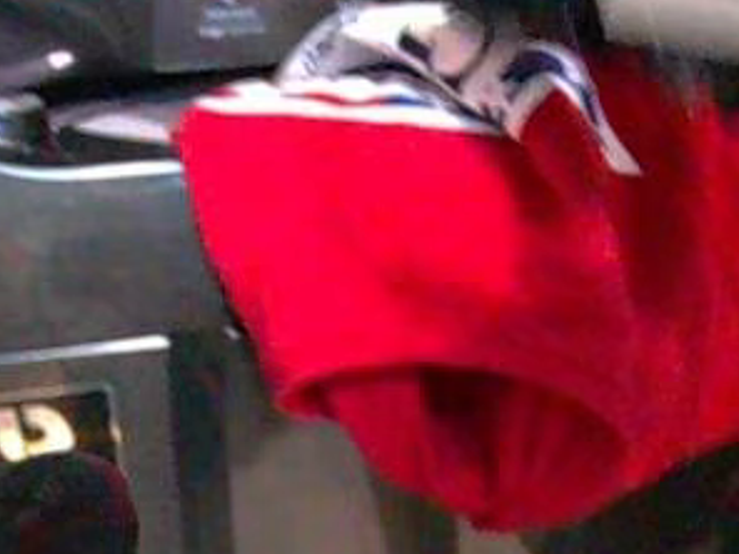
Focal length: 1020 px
Operator: what depth is the red garment at (540,315) at
Give it in cm.
Robot: 29.4 cm.
Operator: What's the distance between the surface at (208,530) and the red garment at (540,315)? Give it in cm.
Robot: 14.3 cm.
Operator: Estimate the distance between the camera and the surface at (665,183). Give it in cm.
Robot: 32.0 cm.
Operator: What's the distance to the surface at (208,530) from the camera position? Give it in cm.
Robot: 35.1 cm.
Operator: Work out how far the surface at (378,422) is from the camera's viewpoint. Give it in cm.
Robot: 31.3 cm.
Operator: please estimate depth for the surface at (677,150)
Give it in cm.
Robot: 32.3 cm.
Operator: Need depth of the surface at (203,363) from the camera. Give it in cm.
Robot: 32.8 cm.
Operator: Give me the range from the camera to the surface at (390,278). Give it in cm.
Robot: 30.4 cm.
